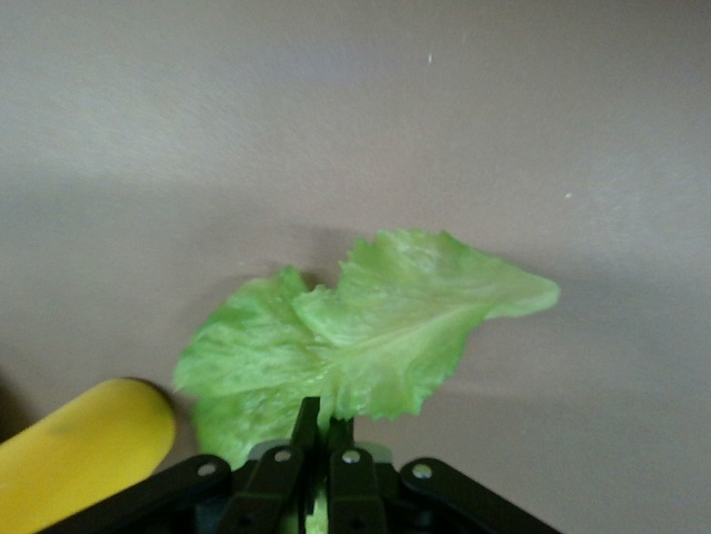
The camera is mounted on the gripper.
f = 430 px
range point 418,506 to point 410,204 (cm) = 11.8
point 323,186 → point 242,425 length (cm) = 10.4
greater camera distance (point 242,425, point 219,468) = point 242,425
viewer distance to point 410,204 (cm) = 18.5
